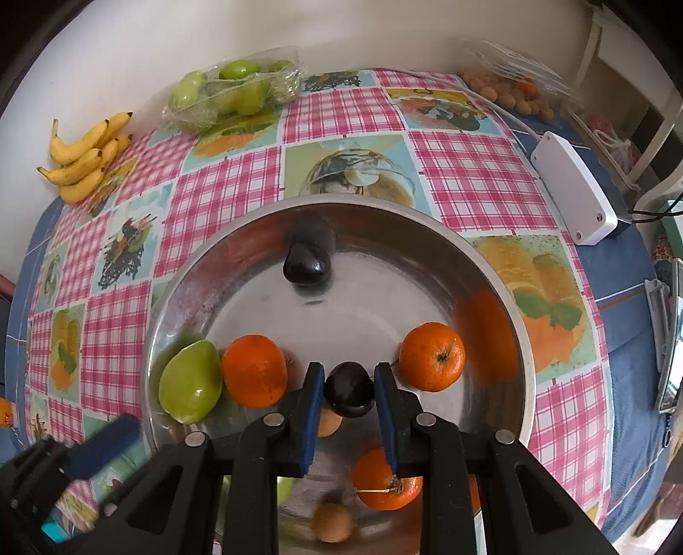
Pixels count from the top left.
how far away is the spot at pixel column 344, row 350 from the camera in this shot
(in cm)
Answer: 15.5 centimetres
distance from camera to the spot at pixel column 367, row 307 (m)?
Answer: 0.162 metres
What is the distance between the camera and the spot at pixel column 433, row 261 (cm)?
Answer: 15.1 centimetres
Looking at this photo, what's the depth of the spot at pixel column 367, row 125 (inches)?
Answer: 8.6 inches
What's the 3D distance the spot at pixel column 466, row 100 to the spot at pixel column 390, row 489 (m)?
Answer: 0.400 metres
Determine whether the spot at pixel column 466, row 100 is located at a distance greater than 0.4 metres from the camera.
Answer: no
